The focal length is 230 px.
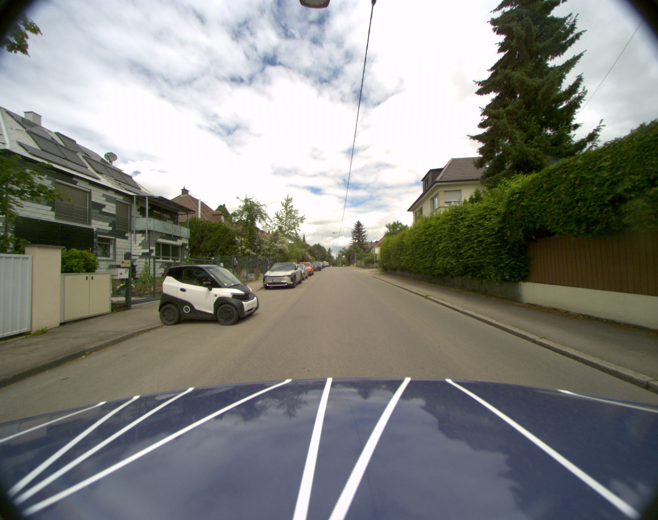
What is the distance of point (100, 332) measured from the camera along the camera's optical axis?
5.50m

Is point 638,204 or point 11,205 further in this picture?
point 11,205

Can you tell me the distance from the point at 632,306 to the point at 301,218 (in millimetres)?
30779

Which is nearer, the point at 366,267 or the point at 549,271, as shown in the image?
the point at 549,271

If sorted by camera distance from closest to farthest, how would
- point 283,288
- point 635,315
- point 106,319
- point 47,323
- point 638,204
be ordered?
point 638,204
point 635,315
point 47,323
point 106,319
point 283,288

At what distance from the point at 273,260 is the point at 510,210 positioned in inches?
826

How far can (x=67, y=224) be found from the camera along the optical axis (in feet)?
43.3

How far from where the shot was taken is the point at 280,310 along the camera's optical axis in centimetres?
821

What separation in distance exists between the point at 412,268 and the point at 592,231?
9.91 metres

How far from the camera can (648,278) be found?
161 inches

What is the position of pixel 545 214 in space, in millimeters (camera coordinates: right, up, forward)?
(4895, 1093, 5262)

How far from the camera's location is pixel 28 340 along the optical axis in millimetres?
4901

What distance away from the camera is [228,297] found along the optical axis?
5858 mm

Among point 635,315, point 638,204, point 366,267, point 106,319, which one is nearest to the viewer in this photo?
point 638,204

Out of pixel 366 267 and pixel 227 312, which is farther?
pixel 366 267

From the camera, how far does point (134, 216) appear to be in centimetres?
1724

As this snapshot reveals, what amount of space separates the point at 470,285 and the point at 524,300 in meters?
2.45

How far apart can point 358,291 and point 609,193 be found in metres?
9.79

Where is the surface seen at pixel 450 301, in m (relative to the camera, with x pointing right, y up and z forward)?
(4.65, -1.49, 8.90)

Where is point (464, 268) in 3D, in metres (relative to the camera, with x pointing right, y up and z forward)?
(5.23, -0.23, 9.02)

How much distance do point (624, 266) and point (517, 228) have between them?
82.0 inches

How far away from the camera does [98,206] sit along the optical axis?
15.0 m

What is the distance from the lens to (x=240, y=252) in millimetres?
25331
